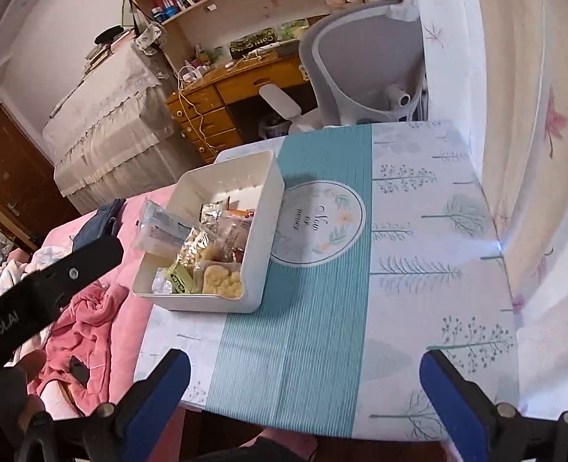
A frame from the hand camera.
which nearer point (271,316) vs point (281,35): Point (271,316)
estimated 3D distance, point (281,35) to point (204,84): 544 mm
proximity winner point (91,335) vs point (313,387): Point (313,387)
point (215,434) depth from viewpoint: 877 mm
